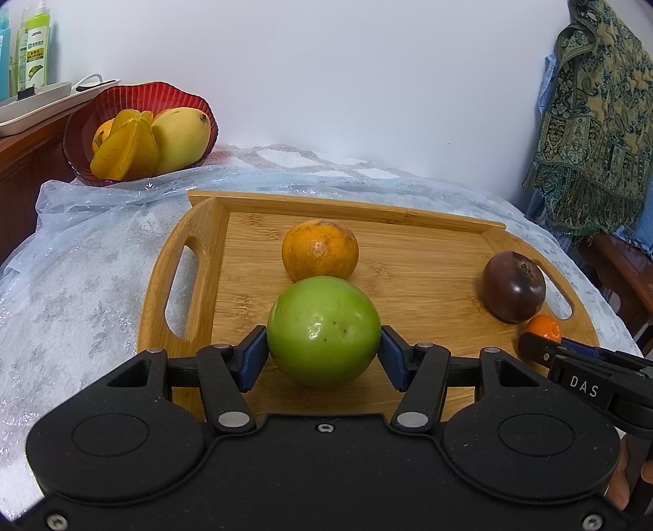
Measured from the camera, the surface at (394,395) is 6.5 in away.
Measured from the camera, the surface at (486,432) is 2.0 in away.
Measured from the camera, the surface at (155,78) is 17.6 in away.
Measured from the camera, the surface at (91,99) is 12.5 in away.
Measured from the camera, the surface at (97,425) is 1.8 in away.
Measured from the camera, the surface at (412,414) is 2.5 in away.
